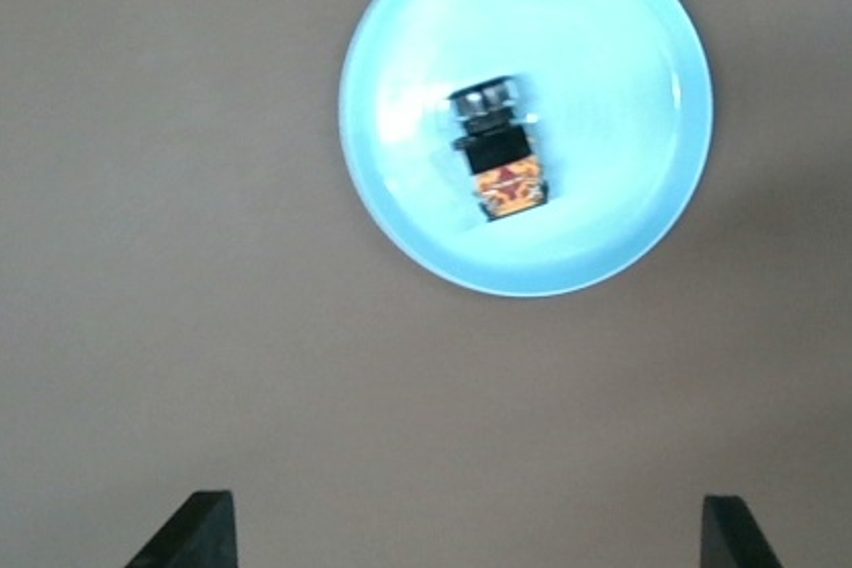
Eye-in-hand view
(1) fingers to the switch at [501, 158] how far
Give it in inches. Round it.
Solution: 10 inches
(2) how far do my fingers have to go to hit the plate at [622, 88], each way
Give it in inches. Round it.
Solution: 2 inches to the right; 5 inches up; 10 inches forward
